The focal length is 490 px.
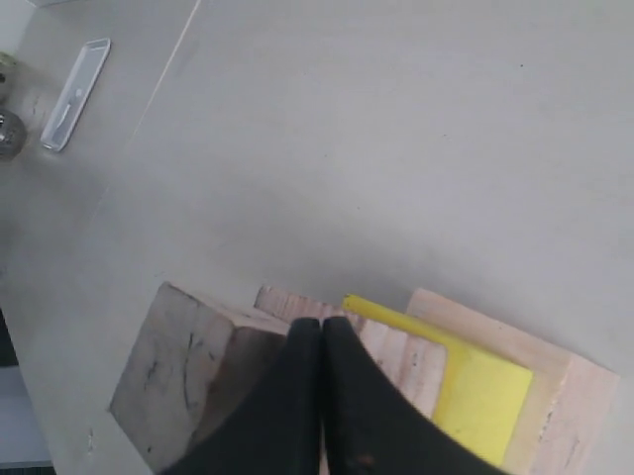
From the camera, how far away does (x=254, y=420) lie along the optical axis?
0.246 feet

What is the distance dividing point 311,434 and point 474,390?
11.8cm

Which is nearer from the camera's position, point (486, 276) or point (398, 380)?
point (398, 380)

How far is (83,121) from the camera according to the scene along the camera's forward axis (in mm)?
966

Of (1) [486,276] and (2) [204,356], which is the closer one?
(2) [204,356]

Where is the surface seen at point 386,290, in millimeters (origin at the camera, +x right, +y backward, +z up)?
(53, -365, -54)

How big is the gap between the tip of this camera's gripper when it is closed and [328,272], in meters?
0.290

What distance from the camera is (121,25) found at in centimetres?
101.7

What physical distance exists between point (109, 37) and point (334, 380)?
1127 mm

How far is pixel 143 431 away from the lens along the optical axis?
12.2cm

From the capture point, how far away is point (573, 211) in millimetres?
296

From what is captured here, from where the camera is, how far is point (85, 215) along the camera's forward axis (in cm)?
79.7

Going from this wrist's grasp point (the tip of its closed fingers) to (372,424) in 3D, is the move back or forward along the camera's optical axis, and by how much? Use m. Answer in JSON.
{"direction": "back", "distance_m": 0.047}

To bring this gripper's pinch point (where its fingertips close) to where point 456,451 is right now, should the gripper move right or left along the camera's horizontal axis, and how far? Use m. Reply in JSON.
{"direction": "right", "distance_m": 0.017}

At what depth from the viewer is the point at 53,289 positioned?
781 millimetres

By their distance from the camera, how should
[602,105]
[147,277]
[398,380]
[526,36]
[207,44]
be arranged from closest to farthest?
[398,380] → [602,105] → [526,36] → [147,277] → [207,44]

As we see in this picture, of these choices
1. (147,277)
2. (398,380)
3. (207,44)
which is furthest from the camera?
(207,44)

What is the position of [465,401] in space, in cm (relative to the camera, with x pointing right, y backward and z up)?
(5.2, -17.1, -6.4)

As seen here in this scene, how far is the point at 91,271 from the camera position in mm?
712

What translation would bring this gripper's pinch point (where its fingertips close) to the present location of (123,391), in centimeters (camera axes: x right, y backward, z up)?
(-5.4, -1.4, -1.3)

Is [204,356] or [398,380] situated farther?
[398,380]

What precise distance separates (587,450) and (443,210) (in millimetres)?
170

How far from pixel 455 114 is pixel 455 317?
19.6 cm

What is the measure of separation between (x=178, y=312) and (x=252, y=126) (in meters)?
0.456

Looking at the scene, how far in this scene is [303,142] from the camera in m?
0.492

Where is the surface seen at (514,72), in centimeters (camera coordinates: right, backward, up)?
(14.5, -35.8, 10.6)

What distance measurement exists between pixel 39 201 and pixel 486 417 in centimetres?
101.0
